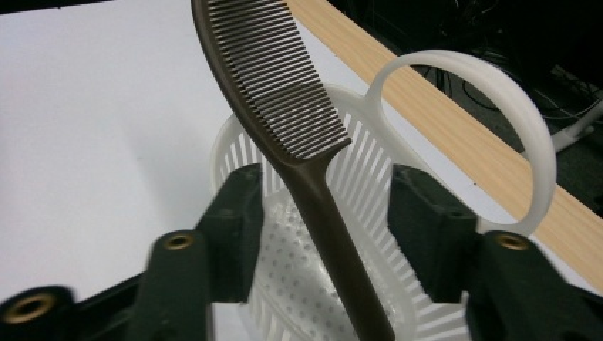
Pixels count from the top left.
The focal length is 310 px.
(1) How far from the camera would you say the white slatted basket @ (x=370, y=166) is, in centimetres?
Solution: about 19.5 cm
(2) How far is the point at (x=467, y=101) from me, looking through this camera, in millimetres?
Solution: about 1425 mm
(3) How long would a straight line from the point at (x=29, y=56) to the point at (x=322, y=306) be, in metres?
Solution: about 0.349 m
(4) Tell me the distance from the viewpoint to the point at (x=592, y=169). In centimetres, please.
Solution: about 119.9 cm
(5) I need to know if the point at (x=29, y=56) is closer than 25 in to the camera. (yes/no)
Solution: yes
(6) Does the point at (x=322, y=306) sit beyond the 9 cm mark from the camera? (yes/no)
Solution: yes
